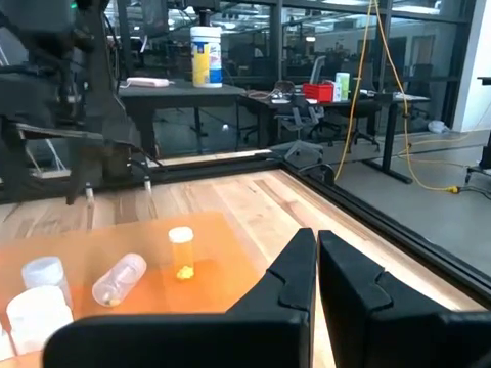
How wide is the pill bottle near x=115, y=284 where the fingers would close on it (centimeters)? Answer in JSON. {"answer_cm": 3.1}
Give me a length estimate for the pill bottle near x=115, y=284. Give it in centimeters. Answer in JSON. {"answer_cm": 6.9}
What is the distance between the pill bottle near x=115, y=284 and the yellowish bottle near x=181, y=234, measured point to point (centimeters)? Answer in JSON. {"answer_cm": 8.7}
